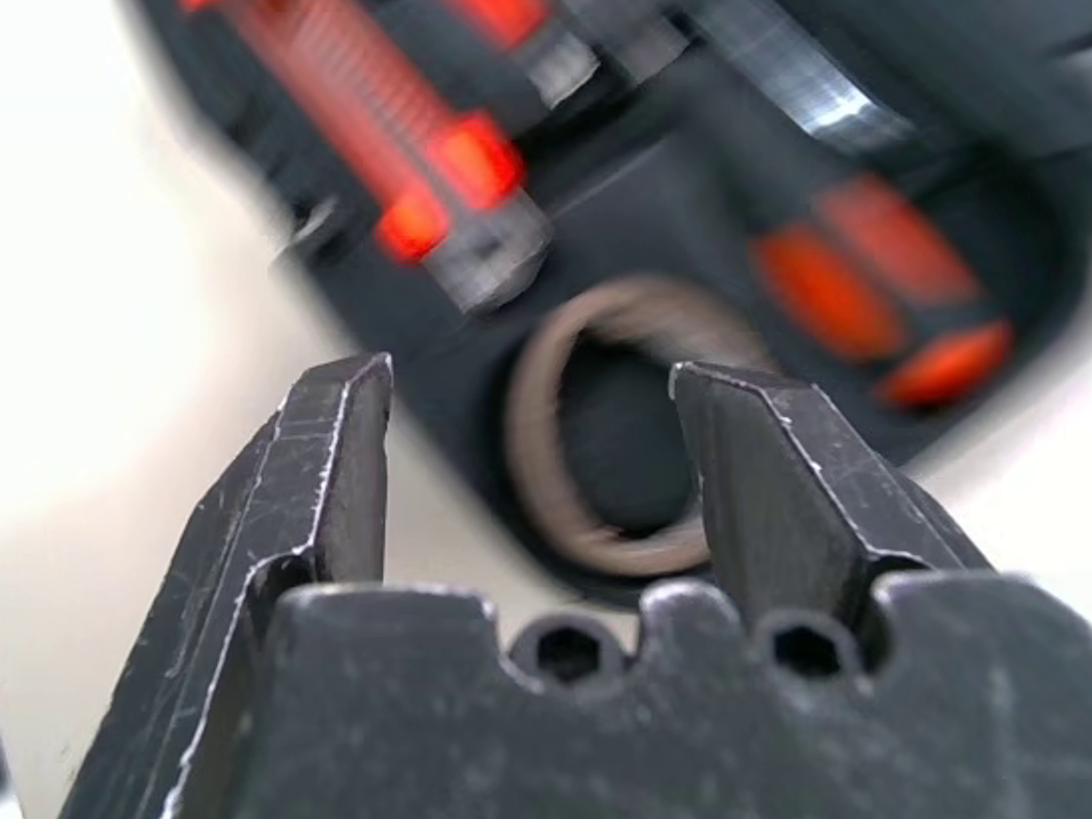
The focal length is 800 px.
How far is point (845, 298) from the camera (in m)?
0.157
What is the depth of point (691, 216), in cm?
16.5
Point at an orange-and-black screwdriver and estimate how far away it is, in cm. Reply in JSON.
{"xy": [865, 274], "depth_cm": 15.6}
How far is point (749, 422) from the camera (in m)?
0.084
